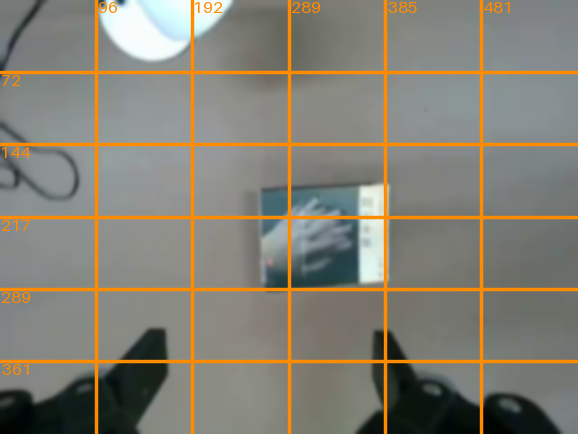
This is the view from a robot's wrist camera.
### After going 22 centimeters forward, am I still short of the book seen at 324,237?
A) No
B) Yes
B

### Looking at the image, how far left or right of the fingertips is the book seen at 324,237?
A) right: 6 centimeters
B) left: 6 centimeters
A

